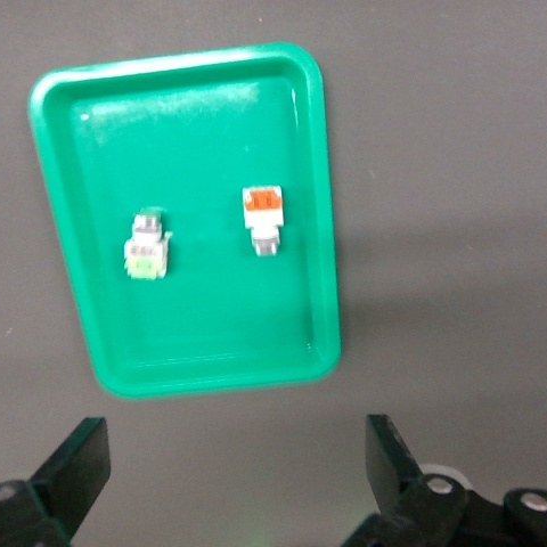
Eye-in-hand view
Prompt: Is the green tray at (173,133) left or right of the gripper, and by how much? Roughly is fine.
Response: For the green tray: 80 millimeters to the left.

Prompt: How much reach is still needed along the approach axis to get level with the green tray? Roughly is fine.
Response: Close to 278 millimeters.

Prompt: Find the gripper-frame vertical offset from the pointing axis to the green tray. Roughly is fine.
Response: That's 178 millimeters up, gripper frame.

